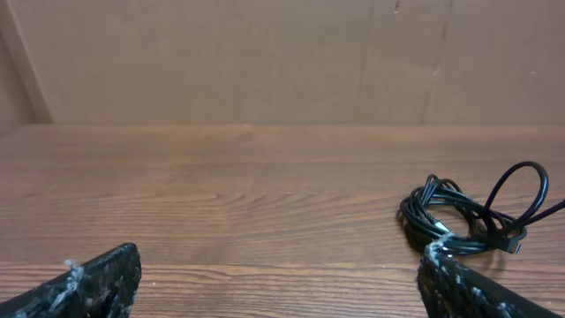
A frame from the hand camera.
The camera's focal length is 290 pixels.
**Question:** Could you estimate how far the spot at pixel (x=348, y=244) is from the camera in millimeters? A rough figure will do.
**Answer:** 324 mm.

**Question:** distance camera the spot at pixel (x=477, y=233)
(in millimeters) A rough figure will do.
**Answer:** 320 mm.

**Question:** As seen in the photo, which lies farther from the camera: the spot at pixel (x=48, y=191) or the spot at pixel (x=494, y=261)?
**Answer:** The spot at pixel (x=48, y=191).

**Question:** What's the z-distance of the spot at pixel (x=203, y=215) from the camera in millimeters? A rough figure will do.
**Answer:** 367 mm.

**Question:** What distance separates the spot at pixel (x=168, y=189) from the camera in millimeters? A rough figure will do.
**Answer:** 415 mm.

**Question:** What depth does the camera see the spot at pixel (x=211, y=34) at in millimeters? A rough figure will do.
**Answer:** 535 mm.

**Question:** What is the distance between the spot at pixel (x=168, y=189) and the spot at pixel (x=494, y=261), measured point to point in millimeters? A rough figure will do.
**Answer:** 412 mm.

